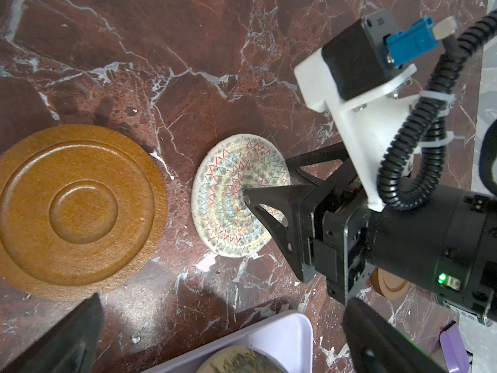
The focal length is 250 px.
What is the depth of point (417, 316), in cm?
41.9
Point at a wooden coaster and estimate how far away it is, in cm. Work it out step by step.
Location: (71, 210)
Endpoints: (45, 129), (97, 291)
Apparent size = √((97 - 45)² + (291 - 129)²) = 170 px
Actual size ≈ 10.5 cm
Depth = focal length · actual size / apparent size = 250 · 10.5 / 170 = 15.4 cm
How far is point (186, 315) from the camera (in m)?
0.218
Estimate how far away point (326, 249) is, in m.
0.148
